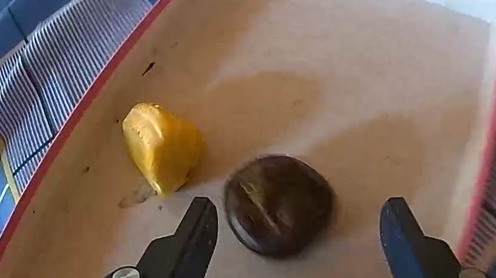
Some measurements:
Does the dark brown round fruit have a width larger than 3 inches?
Nope.
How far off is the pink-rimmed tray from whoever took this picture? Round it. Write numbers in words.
Eight inches.
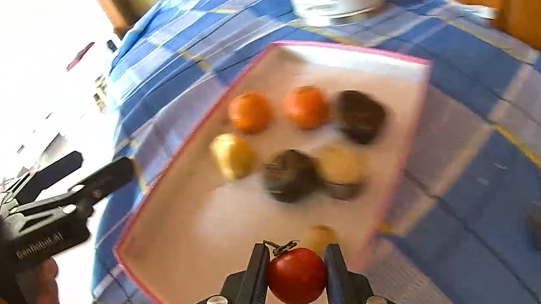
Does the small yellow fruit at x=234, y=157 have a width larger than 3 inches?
Nope.
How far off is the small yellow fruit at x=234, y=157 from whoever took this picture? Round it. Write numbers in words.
Nine inches.
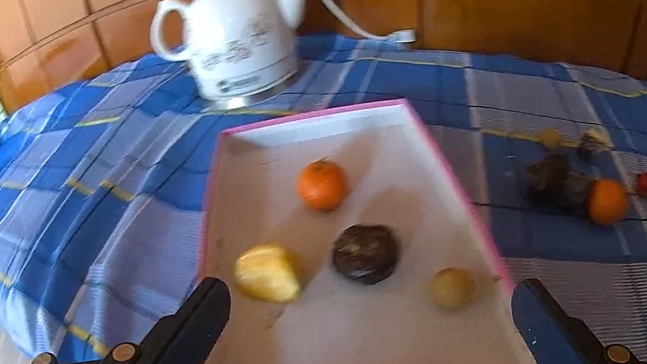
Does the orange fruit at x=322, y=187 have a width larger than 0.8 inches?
Yep.
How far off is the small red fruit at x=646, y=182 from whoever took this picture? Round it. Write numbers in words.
Ten inches.
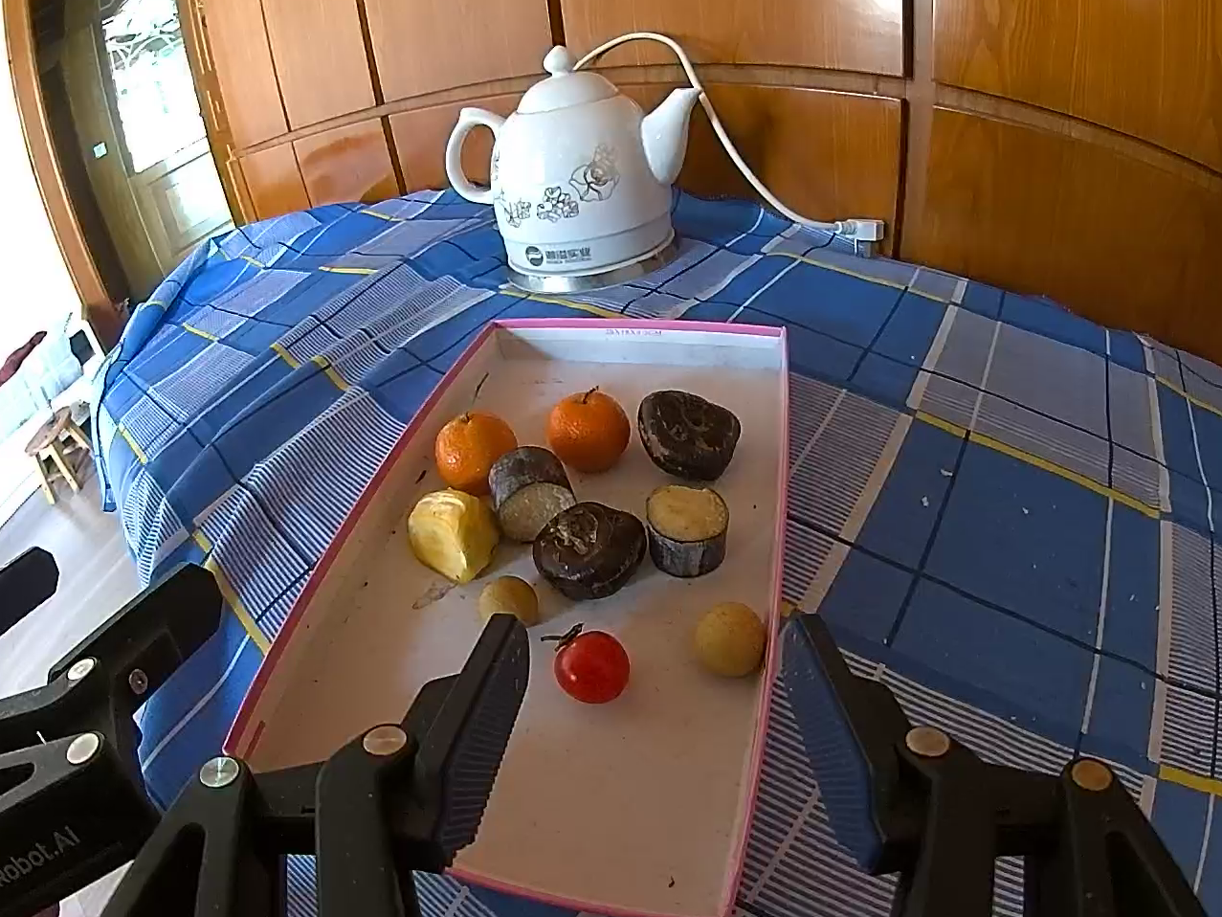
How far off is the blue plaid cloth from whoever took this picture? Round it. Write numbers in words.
Ten inches.
